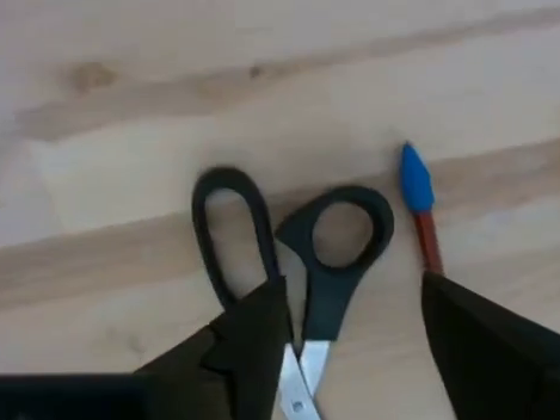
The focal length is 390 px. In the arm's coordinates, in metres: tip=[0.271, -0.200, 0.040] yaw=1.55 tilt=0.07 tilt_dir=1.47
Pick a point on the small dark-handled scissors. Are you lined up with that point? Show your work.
Small dark-handled scissors: at (331, 280)
Going straight down, the gripper lands at: (329, 215)
Error right in the image ≈ 0.000 m
Error up in the image ≈ -0.026 m
Image right, in the arm's axes = (cos(yaw), sin(yaw)) = (cos(1.55), sin(1.55)) = (0.021, 1.000)
Image up, in the arm's axes = (-sin(yaw), cos(yaw)) = (-1.000, 0.021)
Move = error right × image right + error up × image up = 0.000 × (0.021, 1.000) + (-0.026) × (-1.000, 0.021) = (0.026, -0.001) m
New position = tip + move = (0.271, -0.200) + (0.026, -0.001) = (0.297, -0.201) m
Length of the move = √(0.026² + (-0.001)²) = 0.026 m
Lined up (within 0.02 m)? 0.026 ≥ 0.02, so no
